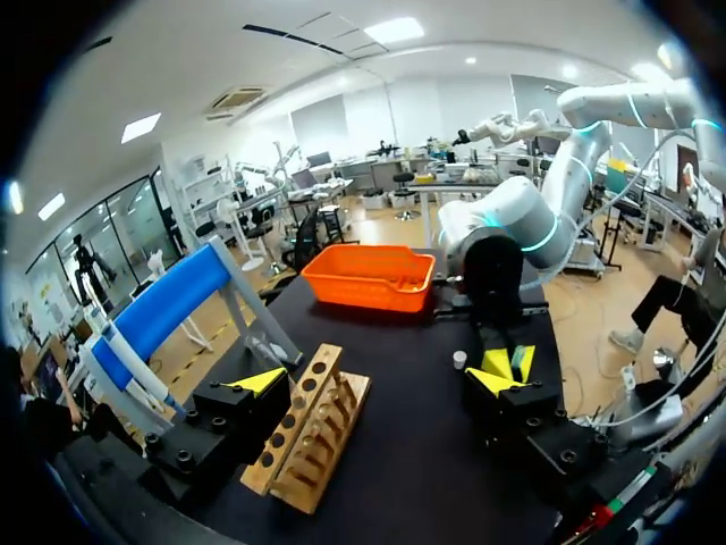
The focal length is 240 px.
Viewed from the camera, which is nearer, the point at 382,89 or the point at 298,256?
the point at 298,256

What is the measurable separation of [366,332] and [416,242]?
2.16 m

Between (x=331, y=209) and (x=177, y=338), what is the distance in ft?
7.53

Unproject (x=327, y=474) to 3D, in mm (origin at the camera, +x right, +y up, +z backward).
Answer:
(-63, -252, -243)

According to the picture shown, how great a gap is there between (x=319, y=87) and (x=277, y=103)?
37.70 inches

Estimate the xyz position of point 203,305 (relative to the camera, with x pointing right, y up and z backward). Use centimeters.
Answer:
(-197.7, -24.9, -227.5)

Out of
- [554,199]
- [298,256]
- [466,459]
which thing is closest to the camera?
[466,459]

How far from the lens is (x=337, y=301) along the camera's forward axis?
57.2 centimetres

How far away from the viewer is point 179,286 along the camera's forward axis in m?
0.26

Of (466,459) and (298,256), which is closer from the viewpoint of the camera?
(466,459)

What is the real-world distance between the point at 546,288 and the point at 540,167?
2.51 metres

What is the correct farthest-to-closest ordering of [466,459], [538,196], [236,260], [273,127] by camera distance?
[273,127] > [236,260] > [538,196] > [466,459]

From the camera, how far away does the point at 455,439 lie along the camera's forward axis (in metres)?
0.27

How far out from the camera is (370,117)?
4309mm

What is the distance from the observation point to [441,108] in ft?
12.04

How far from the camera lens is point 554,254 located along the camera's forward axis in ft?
1.02

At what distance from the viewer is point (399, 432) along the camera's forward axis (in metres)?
0.30

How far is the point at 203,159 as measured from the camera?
10.485ft

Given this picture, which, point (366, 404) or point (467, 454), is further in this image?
point (366, 404)

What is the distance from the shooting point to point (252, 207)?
2710mm

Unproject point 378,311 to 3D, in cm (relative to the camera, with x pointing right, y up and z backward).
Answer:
(0.8, -6.0, -52.9)

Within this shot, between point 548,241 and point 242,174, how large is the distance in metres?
2.96

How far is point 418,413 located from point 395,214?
3.33 meters
